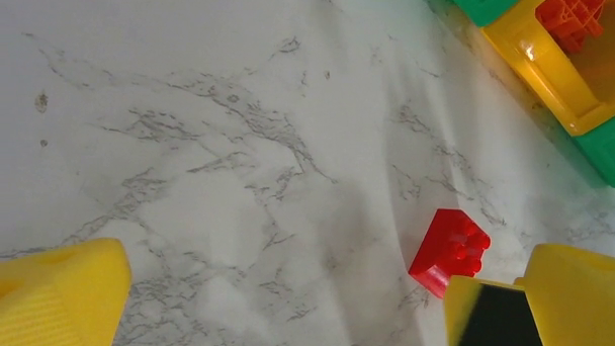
Taken left-right from the claw, the red lego at pixel x=455, y=243 is located 7.5 cm right.
Relative to my fingers, the yellow-orange bin at pixel x=588, y=86 is on my right.
In the gripper's forward direction, the gap from the tips to the red lego at pixel x=455, y=243 measures 10.4 cm.
Measured from the camera, the yellow-orange bin at pixel x=588, y=86 is 30.5 cm away.
